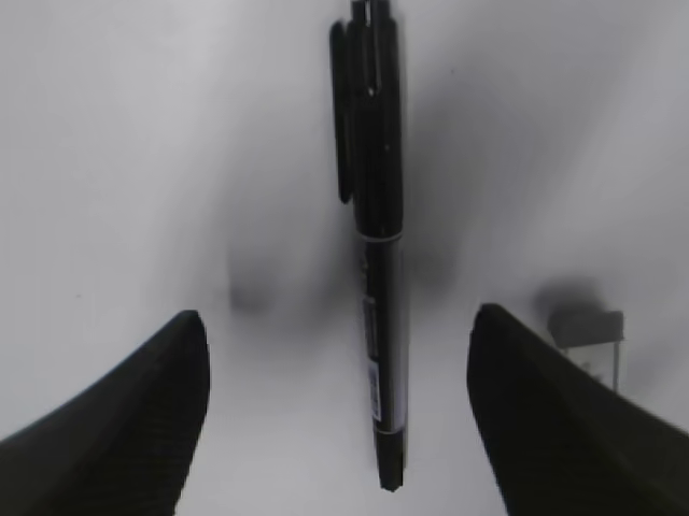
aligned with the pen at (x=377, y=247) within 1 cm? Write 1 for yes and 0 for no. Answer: 0
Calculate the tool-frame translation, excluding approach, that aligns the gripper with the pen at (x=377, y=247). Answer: 0.8 cm to the right and 2.2 cm up
